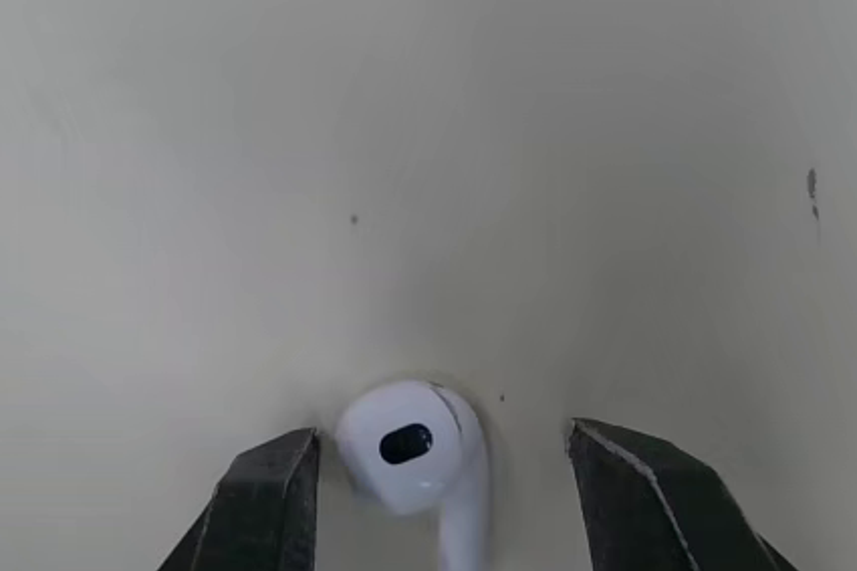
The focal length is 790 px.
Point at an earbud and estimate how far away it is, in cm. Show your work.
Location: (410, 438)
Endpoints: (396, 513), (485, 447)
Size in pixels = √((485 − 396)² + (513 − 447)²) = 111 px
Real size ≈ 1.4 cm
Distance from the camera = focal length × real size / size in pixels = 790 × 1.4 / 111 = 10.0 cm
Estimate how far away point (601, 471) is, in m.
0.085
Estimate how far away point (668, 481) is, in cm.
7.3
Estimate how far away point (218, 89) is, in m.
0.090
